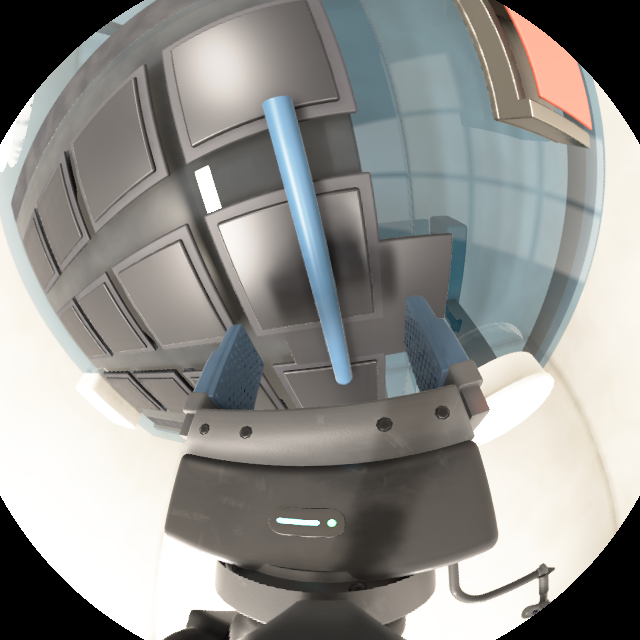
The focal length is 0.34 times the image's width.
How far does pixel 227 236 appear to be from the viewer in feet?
0.42

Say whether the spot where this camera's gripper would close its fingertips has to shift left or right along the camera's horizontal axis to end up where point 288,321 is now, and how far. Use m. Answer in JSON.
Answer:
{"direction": "left", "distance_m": 0.028}

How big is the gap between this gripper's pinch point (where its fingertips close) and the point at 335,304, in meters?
0.03

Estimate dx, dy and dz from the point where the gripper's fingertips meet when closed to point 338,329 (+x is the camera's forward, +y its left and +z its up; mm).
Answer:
(28, -10, 2)

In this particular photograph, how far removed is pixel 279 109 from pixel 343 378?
20.3 centimetres

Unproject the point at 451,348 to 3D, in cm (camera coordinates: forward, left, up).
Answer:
(7.8, -5.3, -1.2)

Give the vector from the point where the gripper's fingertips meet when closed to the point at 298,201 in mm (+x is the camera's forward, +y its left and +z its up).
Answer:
(-27, 15, 72)

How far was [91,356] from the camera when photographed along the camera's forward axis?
232 millimetres

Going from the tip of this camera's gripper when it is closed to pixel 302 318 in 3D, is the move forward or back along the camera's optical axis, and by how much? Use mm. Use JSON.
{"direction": "forward", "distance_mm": 37}

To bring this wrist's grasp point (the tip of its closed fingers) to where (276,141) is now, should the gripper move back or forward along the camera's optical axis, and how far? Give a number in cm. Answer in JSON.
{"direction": "back", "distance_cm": 4.7}

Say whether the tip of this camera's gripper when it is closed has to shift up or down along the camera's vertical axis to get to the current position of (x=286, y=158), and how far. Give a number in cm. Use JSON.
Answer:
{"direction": "up", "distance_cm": 9.1}

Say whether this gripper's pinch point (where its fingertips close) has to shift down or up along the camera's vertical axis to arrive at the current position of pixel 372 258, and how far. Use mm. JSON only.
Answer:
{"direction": "up", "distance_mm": 50}

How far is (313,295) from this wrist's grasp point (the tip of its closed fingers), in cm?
3.1

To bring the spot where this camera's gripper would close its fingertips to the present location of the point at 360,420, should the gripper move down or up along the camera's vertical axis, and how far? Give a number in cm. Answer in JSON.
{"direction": "down", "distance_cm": 2.0}

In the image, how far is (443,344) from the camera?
0.08 metres

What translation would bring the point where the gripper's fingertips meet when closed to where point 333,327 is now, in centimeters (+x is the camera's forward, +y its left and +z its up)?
(2.5, -0.6, 0.4)

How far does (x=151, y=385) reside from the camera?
0.824 ft

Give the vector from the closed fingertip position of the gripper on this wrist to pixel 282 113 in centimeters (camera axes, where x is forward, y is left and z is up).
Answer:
(-5.7, 2.2, 11.1)
